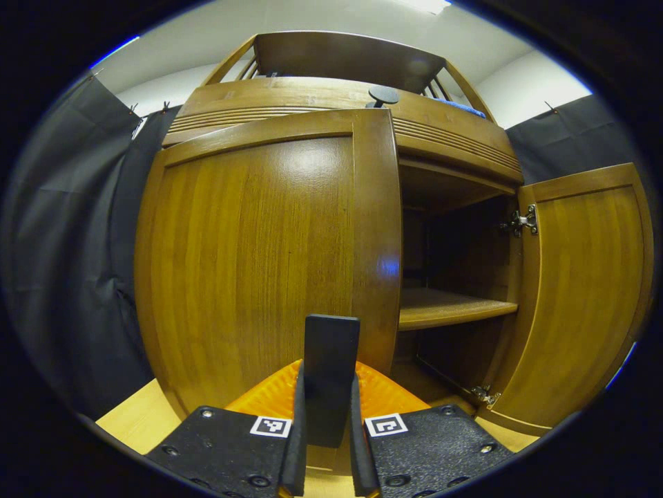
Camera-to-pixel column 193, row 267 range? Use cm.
14.8 centimetres

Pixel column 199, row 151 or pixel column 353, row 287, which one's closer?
pixel column 353, row 287

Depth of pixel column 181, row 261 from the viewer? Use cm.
14.9 centimetres

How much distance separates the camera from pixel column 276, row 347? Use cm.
13.7 centimetres

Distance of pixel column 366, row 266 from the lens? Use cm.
13.1 centimetres

